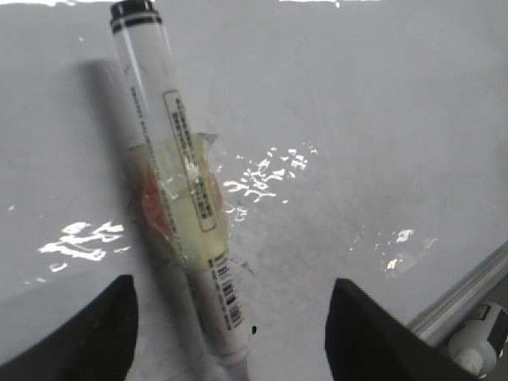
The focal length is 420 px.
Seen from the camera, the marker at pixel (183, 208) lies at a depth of 13 cm.
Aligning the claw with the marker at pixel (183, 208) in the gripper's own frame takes 2 cm left and 2 cm up.
